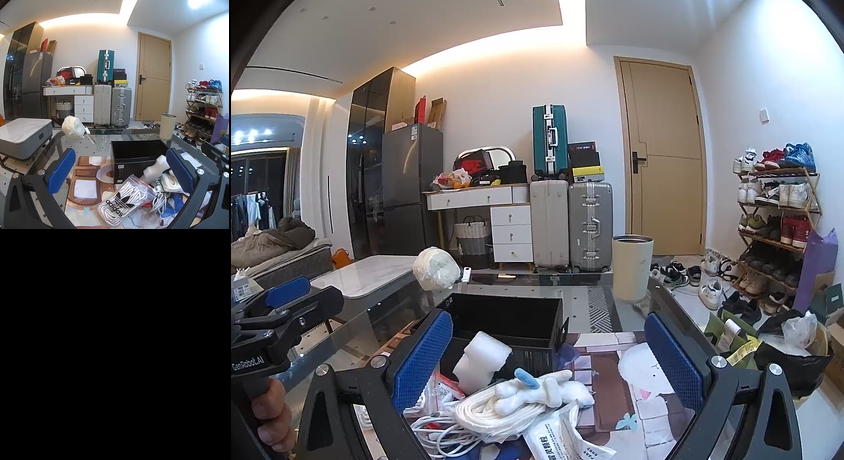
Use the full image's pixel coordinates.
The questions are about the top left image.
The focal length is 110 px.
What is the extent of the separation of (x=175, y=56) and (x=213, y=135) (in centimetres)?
211.6

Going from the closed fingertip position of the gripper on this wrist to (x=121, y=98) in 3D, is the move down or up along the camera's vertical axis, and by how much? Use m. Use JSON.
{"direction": "up", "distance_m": 0.306}

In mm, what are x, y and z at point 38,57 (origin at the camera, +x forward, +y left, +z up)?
(1454, 1456, 1071)

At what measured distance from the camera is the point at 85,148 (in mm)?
416

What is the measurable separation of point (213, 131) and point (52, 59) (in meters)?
3.309

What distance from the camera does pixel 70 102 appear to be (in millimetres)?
1849

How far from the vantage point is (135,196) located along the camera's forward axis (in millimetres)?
163

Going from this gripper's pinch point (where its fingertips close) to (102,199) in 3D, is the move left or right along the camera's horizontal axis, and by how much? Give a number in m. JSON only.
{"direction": "left", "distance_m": 0.037}

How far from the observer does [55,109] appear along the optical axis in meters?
1.998

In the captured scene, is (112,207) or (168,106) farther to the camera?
(168,106)

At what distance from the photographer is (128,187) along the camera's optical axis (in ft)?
0.611

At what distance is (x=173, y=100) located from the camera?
239.3 cm

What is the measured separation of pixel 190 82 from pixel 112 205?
6.383 ft

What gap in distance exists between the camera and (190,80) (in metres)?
1.749

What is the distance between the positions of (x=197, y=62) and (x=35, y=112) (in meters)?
3.247

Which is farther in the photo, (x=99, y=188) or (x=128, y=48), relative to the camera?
(x=128, y=48)

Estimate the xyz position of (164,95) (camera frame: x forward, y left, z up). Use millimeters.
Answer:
(2424, -1215, 475)

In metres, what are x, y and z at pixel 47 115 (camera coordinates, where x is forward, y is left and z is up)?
(1.912, 1.360, -0.019)

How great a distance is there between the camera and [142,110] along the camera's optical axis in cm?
246.0

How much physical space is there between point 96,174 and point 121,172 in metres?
0.088

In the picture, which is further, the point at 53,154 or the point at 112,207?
the point at 53,154

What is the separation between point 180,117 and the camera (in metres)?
2.100

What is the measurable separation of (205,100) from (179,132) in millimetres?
846

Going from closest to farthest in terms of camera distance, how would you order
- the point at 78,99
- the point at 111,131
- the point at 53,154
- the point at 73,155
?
the point at 73,155, the point at 53,154, the point at 111,131, the point at 78,99

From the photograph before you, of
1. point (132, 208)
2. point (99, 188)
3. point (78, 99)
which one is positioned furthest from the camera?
point (78, 99)

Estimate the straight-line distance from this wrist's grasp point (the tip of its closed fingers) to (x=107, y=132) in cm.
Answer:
48.2

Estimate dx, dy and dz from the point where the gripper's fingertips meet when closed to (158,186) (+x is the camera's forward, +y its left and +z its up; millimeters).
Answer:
(60, -89, -124)
